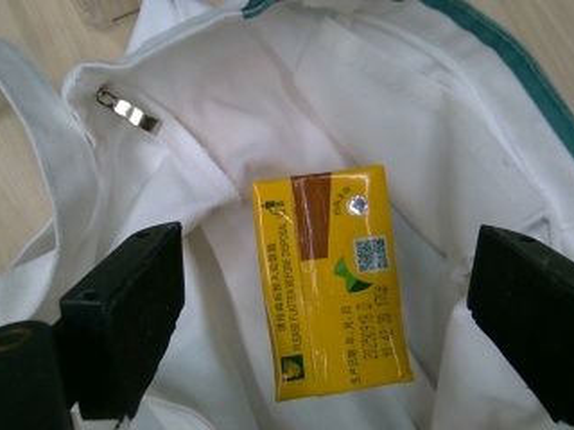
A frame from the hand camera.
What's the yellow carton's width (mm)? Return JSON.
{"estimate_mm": 38}

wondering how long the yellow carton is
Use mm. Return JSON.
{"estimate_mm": 62}

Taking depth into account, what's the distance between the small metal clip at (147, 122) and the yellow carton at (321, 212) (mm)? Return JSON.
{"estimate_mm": 128}

